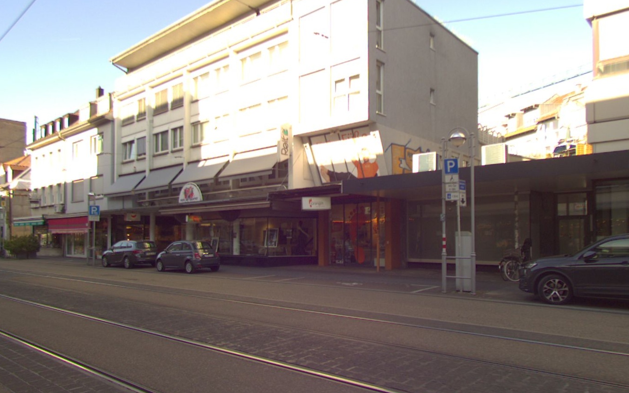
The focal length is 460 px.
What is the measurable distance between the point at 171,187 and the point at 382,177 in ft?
43.5

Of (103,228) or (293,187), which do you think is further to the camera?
(103,228)

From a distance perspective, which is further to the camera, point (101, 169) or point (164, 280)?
point (101, 169)

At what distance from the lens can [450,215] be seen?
1972cm

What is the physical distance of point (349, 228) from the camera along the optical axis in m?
22.6

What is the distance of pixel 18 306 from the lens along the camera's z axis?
978 centimetres

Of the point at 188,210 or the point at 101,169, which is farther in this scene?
the point at 101,169

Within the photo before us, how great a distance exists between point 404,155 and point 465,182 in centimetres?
838

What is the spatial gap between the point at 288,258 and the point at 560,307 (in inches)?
683

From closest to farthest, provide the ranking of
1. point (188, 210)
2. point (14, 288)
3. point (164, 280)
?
point (14, 288)
point (164, 280)
point (188, 210)

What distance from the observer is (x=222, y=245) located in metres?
29.7

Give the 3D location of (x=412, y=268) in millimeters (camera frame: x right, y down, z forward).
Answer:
(4462, 3219, 20803)

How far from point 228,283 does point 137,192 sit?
1587 cm

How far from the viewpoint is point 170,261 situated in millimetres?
21310

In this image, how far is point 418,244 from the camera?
20.6m

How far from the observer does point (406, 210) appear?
69.0ft

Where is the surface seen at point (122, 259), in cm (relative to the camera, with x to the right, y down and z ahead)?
(-1030, 329, 2436)

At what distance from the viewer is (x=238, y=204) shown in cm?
2234

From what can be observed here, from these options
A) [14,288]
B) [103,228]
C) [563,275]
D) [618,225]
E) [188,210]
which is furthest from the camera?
[103,228]

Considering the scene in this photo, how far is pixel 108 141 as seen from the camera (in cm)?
3499

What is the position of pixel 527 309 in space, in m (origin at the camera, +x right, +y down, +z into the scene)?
(4.64, 2.38, 9.93)

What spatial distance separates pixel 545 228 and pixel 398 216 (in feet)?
19.8

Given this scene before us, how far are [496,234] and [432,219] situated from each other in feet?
9.14
